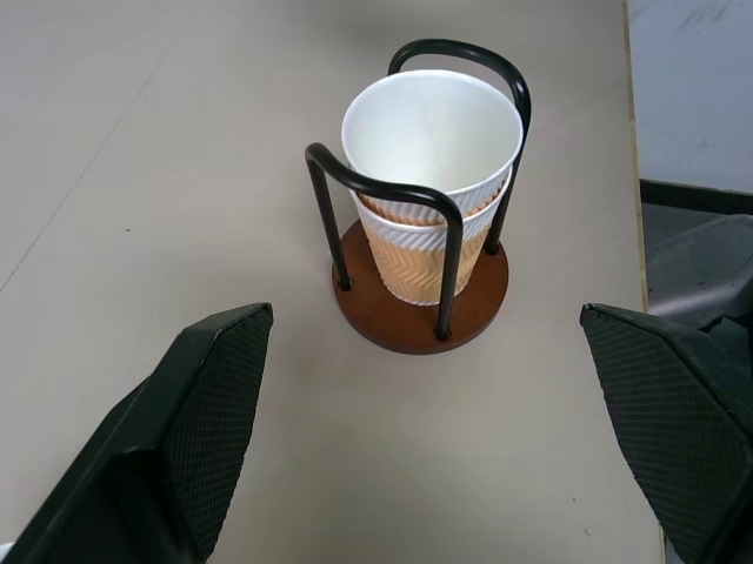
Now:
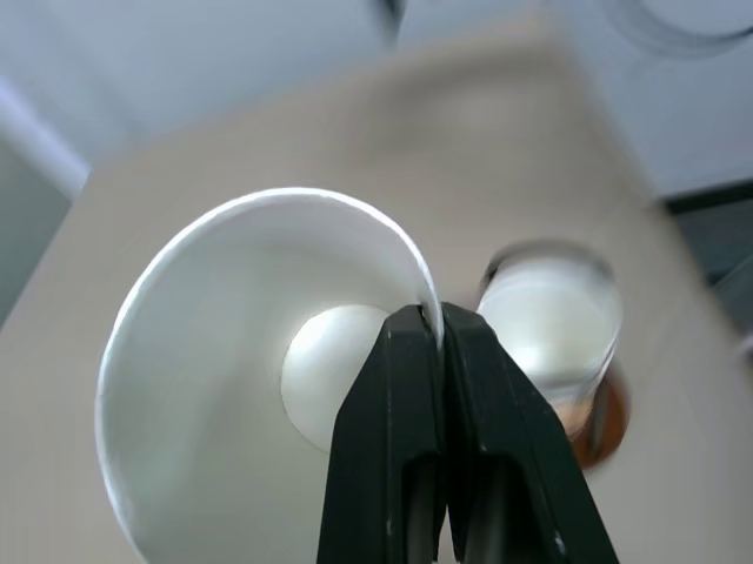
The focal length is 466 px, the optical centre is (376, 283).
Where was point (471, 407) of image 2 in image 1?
on the gripper
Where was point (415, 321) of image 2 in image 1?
on the gripper
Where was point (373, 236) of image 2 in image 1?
moved
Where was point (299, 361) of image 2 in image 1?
out of view
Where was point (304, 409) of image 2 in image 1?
out of view
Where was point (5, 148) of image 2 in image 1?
out of view
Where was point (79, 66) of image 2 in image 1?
out of view
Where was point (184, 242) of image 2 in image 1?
moved
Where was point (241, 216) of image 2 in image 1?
moved
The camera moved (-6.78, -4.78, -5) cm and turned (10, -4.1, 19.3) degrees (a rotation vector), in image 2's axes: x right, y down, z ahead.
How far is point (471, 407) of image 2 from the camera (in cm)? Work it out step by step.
Same point in image 1: it moves with the camera, so can't triangulate
Depth ~ 6.4 cm
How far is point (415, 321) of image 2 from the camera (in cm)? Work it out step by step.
Same point in image 1: it moves with the camera, so can't triangulate
Depth ~ 8.2 cm
